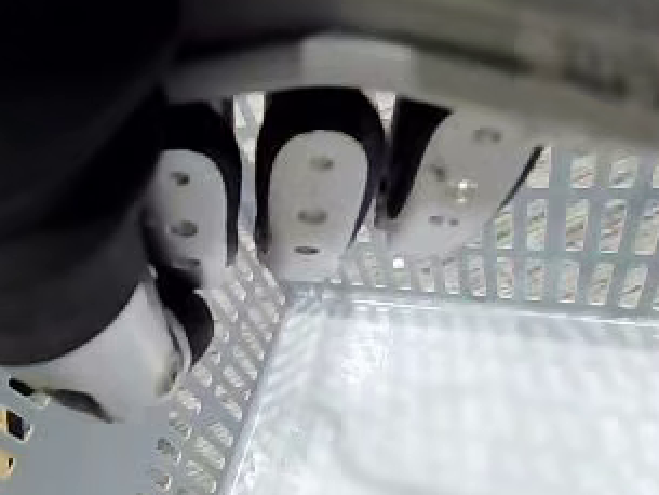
Prompt: What's the distance to the surface at (517, 301) from the camera position?
(a) 0.353 m
(b) 0.211 m
Response: a

Prompt: the surface at (351, 76) further than 0.05 m from cam
(a) Yes
(b) No
Response: a

Prompt: Tell me the distance from the camera to the surface at (422, 1).
(a) 0.065 m
(b) 0.016 m
(c) 0.032 m
Response: a

Prompt: Is the surface at (70, 400) set back farther from the camera than the surface at (389, 487)?
(a) Yes
(b) No
Response: b

Prompt: From the camera, how far is the surface at (657, 282)?
(a) 1.274 m
(b) 0.804 m
(c) 0.320 m
(d) 0.507 m
Response: c

Prompt: please estimate depth for the surface at (547, 243)
(a) 0.565 m
(b) 0.318 m
Response: b

Prompt: Find the distance between the surface at (517, 301) and the surface at (422, 1).
(a) 0.188 m
(b) 0.304 m
Response: b

